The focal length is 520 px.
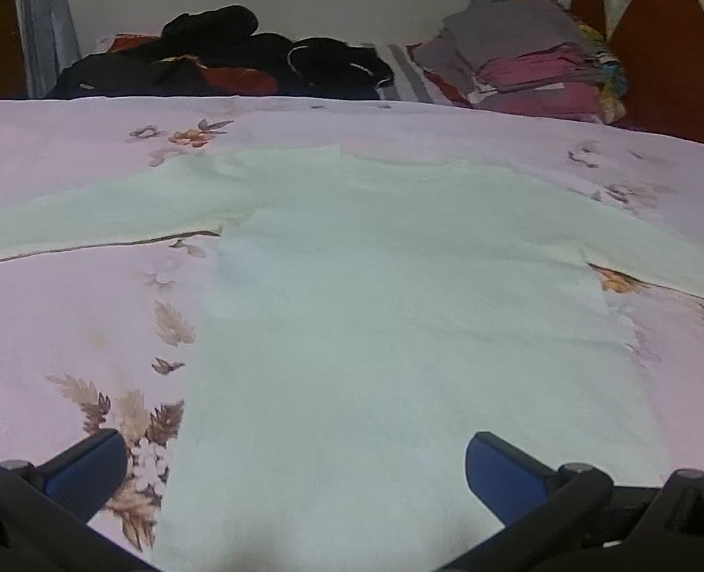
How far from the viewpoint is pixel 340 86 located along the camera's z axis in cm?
143.7

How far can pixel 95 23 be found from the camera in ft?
5.953

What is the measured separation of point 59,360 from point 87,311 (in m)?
0.056

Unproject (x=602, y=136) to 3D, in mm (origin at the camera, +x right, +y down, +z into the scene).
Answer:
(436, -260, 799)

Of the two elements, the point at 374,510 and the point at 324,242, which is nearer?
the point at 374,510

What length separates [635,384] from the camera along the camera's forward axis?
398 millimetres

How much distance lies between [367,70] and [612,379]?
1347 mm

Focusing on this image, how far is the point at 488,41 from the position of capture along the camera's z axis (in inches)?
64.91

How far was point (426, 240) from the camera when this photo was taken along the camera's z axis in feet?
1.688

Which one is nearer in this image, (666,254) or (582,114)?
(666,254)

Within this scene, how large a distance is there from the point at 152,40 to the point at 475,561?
186.5 centimetres

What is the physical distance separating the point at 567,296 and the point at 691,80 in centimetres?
135.5

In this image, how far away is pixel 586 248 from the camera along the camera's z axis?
21.45 inches

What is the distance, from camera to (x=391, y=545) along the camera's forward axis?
28.1 centimetres

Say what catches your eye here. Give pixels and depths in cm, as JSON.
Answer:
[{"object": "pale cream long-sleeved sweater", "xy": [403, 327], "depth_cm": 42.3}]

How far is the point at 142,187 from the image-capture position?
544mm

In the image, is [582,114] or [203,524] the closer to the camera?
[203,524]

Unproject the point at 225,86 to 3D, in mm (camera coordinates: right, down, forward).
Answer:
(-336, -552, 1324)
